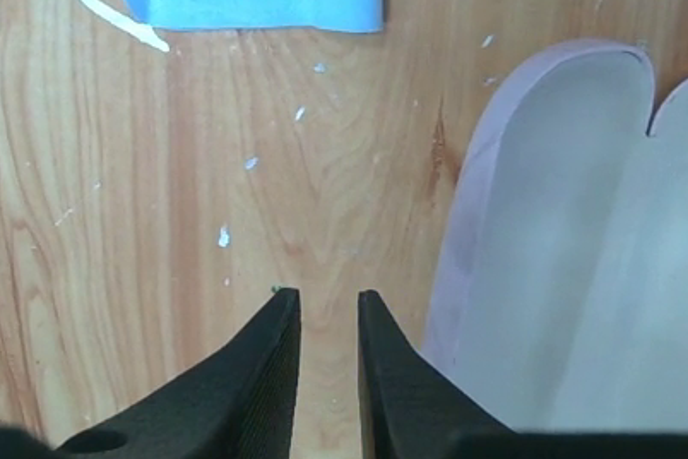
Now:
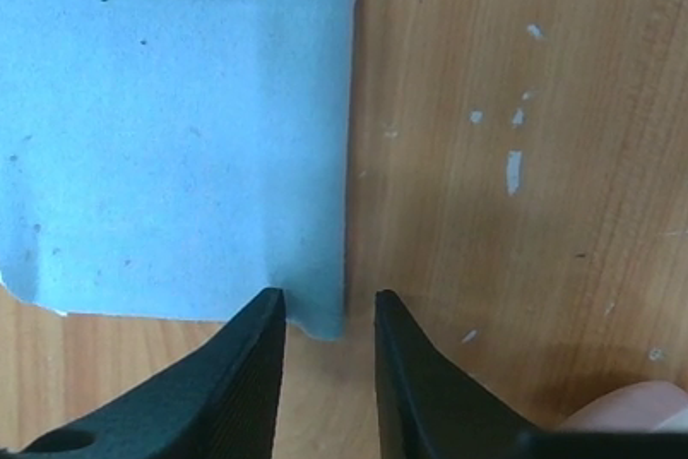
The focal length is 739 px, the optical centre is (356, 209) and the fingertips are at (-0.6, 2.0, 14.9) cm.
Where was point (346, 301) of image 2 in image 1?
[384, 4]
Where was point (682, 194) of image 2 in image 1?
out of view
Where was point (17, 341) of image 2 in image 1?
[131, 79]
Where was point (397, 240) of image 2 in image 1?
out of view
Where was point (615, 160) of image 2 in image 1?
out of view
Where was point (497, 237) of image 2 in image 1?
out of view
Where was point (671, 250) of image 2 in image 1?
out of view
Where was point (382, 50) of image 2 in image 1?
out of view
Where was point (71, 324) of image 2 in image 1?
[172, 59]
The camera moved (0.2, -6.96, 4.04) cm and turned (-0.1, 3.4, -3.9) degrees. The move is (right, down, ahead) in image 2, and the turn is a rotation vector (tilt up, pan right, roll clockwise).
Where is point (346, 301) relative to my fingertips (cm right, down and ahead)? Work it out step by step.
Same point in image 1: (384, 4)
Lens distortion: small
Without the rotation = (384, 4) rotated by (0.1, -3.4, 3.9) degrees = (354, 4)
Parallax in y = 4 − 301 = -297 px
Pixels from centre = 4 − 209 = -205 px
Depth = (focal length × move down − pixels from centre × move ahead) / parallax = (739 × (-6.96) − (-205) × 4.04) / (-297) = (-5143.44 − (-828.2)) / (-297) = -4315.24 / (-297) = 14.5 cm
Right of the camera = (x − centre x) × depth / focal length = (346 − 356) × 14.5 / 739 = -0.2 cm
Down from the camera = (y − centre y) × depth / focal length = (301 − 209) × 14.5 / 739 = 1.8 cm
Offset = (right, down, depth) − fingertips = (-0.2, 1.8, 14.5) − (-0.6, 2.0, 14.9) = (0.4, -0.2, -0.4) cm
Between the fingers? yes
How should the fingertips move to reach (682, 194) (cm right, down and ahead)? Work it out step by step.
Same point in image 1: out of view, so can't triangulate
Depth by eye ≈ 14.1 cm
Right of the camera = (x − centre x) × depth / focal length = (682 − 356) × 14.1 / 739 = 6.2 cm
Down from the camera = (y − centre y) × depth / focal length = (194 − 209) × 14.1 / 739 = -0.3 cm
Offset = (right, down, depth) − fingertips = (6.2, -0.3, 14.1) − (-0.6, 2.0, 14.9) = (6.8, -2.3, -0.8) cm
Between the fingers? no
